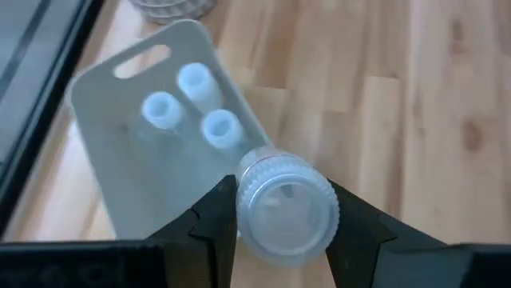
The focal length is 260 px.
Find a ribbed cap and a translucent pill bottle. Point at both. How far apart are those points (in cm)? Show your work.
Ribbed cap: at (243, 203), depth ≈ 8.5 cm
Translucent pill bottle: at (287, 214), depth ≈ 8.6 cm
Offset in the image plane ≈ 1.5 cm
Depth offset = 8.6 − 8.5 = 0.1 cm
Distance = √(offset in the image plane² + depth offset²) = √(1.5² + 0.1²) = 1.5 cm
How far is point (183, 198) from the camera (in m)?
0.283
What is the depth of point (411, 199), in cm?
26.6
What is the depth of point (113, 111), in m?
0.276
